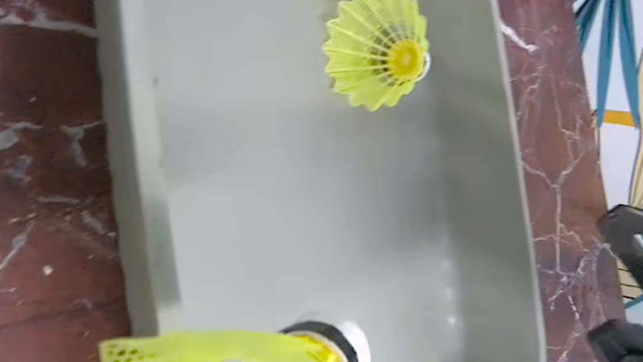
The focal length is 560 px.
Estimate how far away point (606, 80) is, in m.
0.699
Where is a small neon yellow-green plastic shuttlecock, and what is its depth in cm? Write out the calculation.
Pixel: (376, 46)
Edge pixels: (325, 52), (426, 40)
Span in pixels = sqrt((426 - 325)**2 + (52 - 40)**2) = 102 px
Physical span ~ 6.0 cm
Depth = focal length * physical span / span in pixels = 560 * 6.0 / 102 = 32.9 cm
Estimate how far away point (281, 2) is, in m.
0.309
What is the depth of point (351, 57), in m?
0.332
